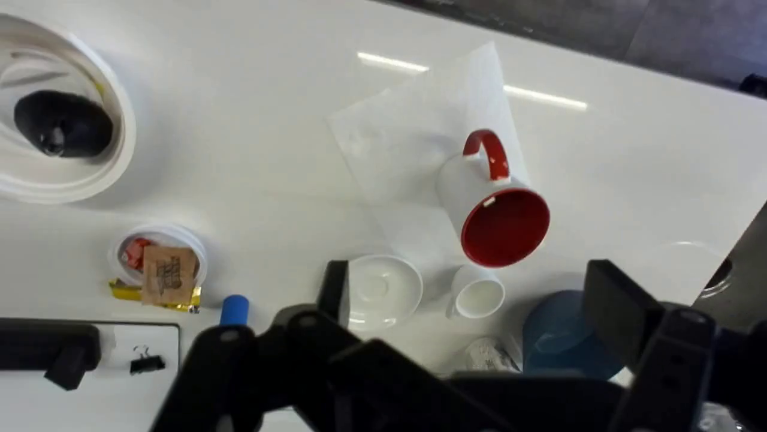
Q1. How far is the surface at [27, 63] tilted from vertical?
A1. 86 deg

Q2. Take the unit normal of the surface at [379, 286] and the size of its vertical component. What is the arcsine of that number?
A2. 89 deg

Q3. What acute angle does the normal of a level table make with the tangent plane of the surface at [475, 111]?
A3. 90 deg

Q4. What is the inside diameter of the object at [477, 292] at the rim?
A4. 2.3 in

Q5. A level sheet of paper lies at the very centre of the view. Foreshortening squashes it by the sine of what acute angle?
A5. 58 deg

